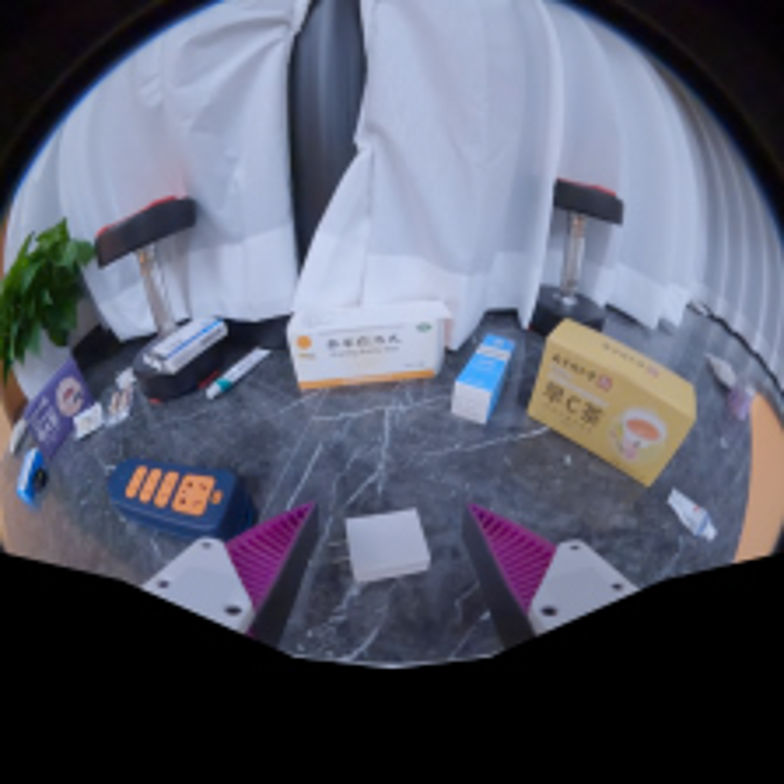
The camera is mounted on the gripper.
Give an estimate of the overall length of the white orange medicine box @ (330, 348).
It comes to about 172 mm.

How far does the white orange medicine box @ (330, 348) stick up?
I'd say 79 mm.

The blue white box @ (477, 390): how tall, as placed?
It's 42 mm tall.

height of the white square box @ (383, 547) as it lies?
I'd say 25 mm.

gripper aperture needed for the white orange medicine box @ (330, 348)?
Somewhere near 81 mm.

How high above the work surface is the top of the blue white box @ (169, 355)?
It reaches 78 mm.

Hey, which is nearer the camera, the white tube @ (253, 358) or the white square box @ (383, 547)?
The white square box is in front.

